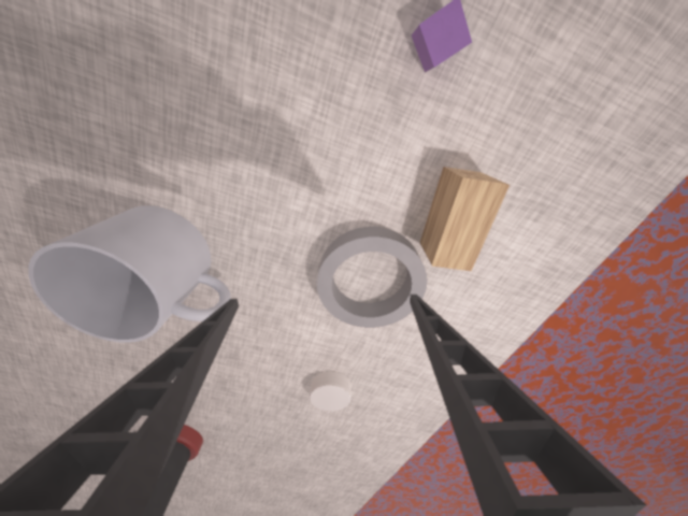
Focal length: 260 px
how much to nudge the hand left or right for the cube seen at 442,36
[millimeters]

Right: 72mm.

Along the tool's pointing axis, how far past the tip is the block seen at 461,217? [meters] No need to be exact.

Approximately 0.06m.

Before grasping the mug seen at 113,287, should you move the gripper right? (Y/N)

N.

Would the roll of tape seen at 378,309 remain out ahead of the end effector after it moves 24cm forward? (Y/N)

N.

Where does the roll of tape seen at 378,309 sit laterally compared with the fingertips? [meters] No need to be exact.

Right: 0.05m.

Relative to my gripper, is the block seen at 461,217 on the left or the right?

Right.

